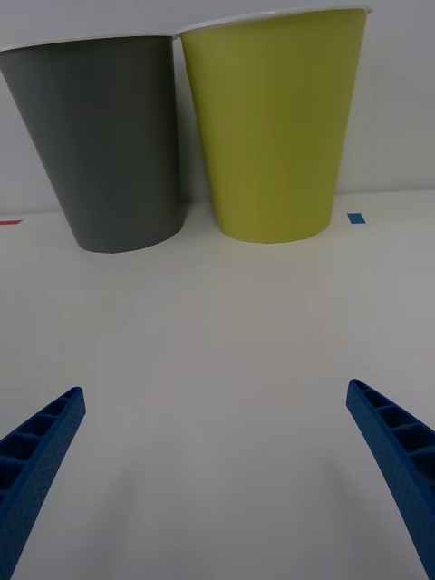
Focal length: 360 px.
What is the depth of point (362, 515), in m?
0.177
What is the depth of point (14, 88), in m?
0.360
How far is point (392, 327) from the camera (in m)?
0.292
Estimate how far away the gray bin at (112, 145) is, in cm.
38.9
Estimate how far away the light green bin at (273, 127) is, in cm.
37.3
